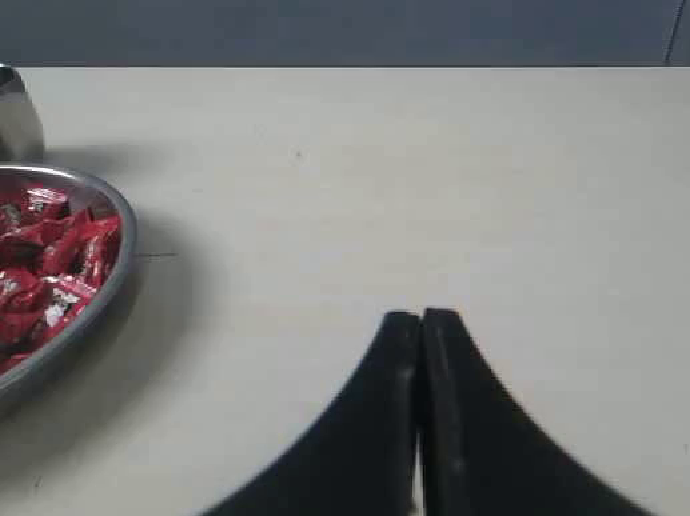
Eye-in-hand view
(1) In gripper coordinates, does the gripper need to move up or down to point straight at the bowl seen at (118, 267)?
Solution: down
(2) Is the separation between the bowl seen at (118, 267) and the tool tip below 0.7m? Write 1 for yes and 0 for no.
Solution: 1
